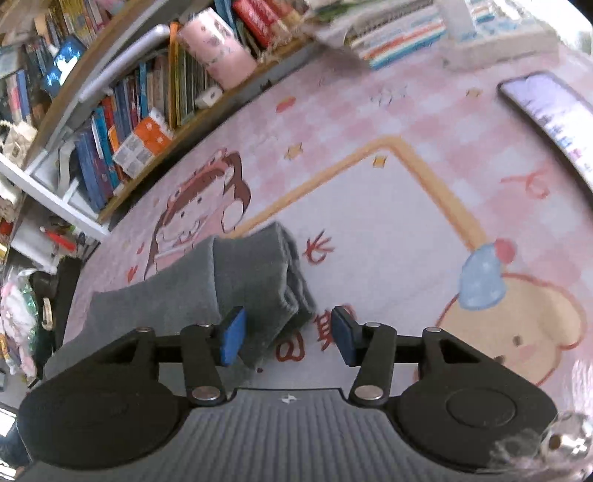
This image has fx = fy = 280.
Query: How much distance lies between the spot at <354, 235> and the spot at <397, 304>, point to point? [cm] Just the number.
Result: 6.2
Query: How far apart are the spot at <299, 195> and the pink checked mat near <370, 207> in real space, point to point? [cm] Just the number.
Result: 7.6
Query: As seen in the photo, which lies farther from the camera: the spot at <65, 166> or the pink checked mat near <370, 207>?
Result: spot at <65, 166>
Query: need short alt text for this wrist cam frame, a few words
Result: Gripper over grey cloth on pink cartoon desk mat
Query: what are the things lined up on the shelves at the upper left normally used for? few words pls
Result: Reading
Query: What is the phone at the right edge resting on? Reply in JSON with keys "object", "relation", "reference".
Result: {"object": "phone", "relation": "on", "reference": "pink checked mat"}
